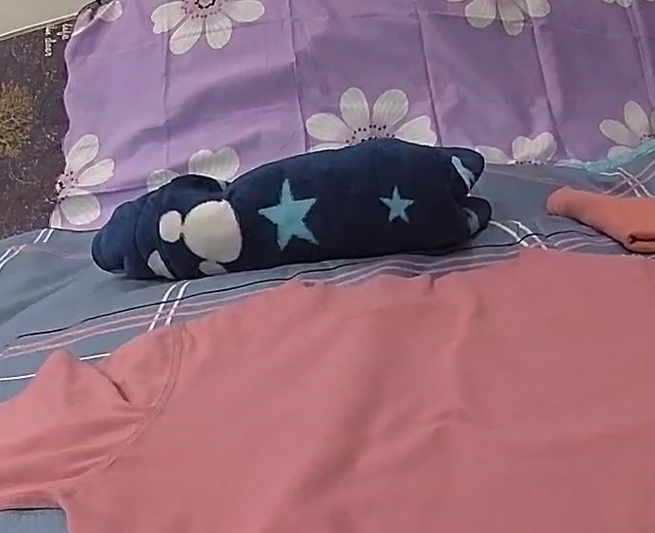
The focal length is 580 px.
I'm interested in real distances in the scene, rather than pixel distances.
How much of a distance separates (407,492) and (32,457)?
0.216m

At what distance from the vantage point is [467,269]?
17.93 inches

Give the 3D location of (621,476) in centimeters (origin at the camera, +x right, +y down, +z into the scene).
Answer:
(13.7, 8.9, 23.1)

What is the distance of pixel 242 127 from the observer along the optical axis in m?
1.088

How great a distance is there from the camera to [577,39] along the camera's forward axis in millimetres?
1113

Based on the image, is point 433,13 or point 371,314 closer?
point 371,314

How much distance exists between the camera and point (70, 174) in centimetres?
107.5

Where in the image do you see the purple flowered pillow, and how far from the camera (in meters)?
(398, 42), 1.107 meters

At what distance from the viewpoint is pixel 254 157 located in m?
1.076

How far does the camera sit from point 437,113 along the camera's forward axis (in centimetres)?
109.2

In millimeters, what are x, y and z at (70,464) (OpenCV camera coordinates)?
(-143, 105, 286)

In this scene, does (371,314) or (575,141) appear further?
(575,141)

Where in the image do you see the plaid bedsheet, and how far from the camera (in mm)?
(2, 307), 606 mm

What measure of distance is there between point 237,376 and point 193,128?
33.01 inches

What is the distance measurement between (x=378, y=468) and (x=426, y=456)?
2.4cm

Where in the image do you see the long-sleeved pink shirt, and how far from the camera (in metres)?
[398,496], 0.241 metres

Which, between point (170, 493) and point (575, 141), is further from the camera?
point (575, 141)

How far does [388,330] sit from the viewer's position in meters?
0.370

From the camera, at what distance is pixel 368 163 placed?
478mm

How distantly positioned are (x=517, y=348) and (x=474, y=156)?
314mm
